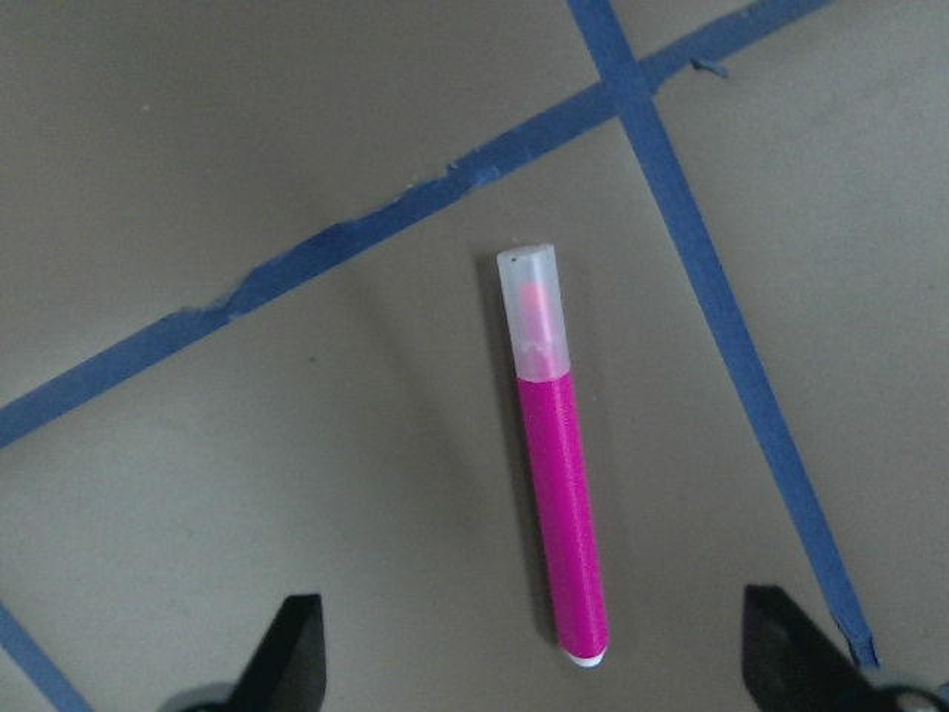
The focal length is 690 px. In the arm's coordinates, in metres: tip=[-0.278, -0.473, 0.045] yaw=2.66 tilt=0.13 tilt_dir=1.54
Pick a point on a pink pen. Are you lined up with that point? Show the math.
Pink pen: at (528, 267)
Spot straight below the gripper: (506, 504)
Error right in the image ~ 0.005 m
Error up in the image ~ 0.074 m
Image right, in the arm's axes = (cos(yaw), sin(yaw)) = (cos(2.66), sin(2.66)) = (-0.886, 0.463)
Image up, in the arm's axes = (-sin(yaw), cos(yaw)) = (-0.463, -0.886)
Move = error right * image right + error up * image up = 0.005 * (-0.886, 0.463) + 0.074 * (-0.463, -0.886) = (-0.039, -0.063) m
New position = tip + move = (-0.278, -0.473) + (-0.039, -0.063) = (-0.317, -0.536) m
Distance to move = sqrt((-0.039)**2 + (-0.063)**2) = 0.074 m
Lined up (within 0.02 m)? 0.074 >= 0.02, so no
